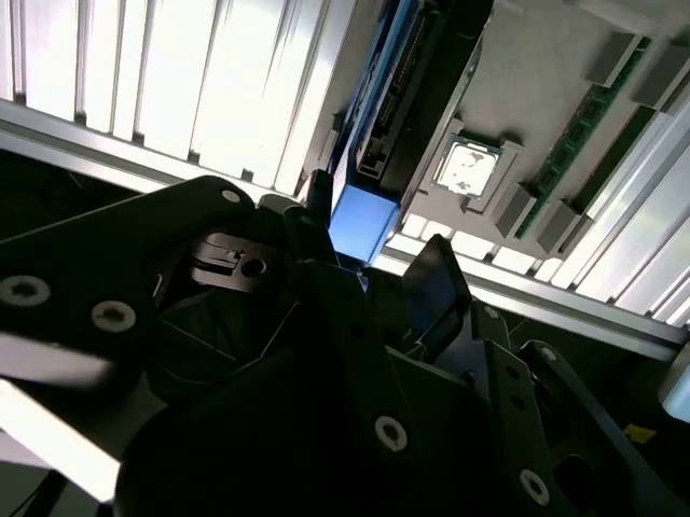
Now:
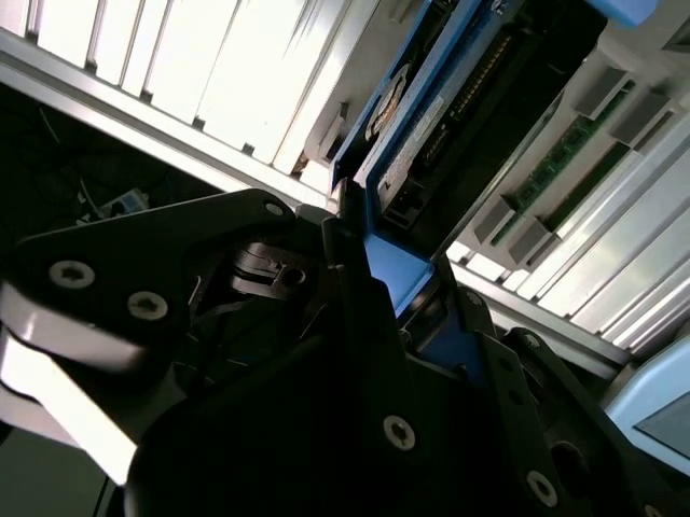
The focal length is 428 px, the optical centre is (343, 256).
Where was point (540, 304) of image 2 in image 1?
[578, 291]
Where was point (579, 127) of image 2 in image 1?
[594, 98]
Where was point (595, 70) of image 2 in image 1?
[600, 37]
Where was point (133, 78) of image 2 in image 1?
[122, 122]
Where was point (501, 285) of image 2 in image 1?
[533, 277]
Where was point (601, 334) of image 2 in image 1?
[651, 314]
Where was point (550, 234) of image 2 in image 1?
[579, 216]
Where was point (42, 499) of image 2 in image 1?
out of view
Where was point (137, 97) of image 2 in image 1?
[129, 141]
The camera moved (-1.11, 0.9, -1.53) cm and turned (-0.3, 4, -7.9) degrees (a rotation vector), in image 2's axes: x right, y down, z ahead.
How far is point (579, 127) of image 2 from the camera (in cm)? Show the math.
Match in image 1: (594, 98)
Lens distortion: small
Without the rotation = (594, 98) rotated by (0.3, -4, 7.9) degrees = (574, 134)
Shift in y = 134 − 127 = 7 px, too small to triangulate
Estimated depth ≈ 28.8 cm
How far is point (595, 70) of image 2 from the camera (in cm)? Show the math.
Match in image 1: (600, 37)
Lens distortion: small
Without the rotation = (600, 37) rotated by (0.3, -4, 7.9) degrees = (588, 77)
Shift in x = 588 − 595 = -7 px, too small to triangulate
Estimated depth ≈ 28.1 cm
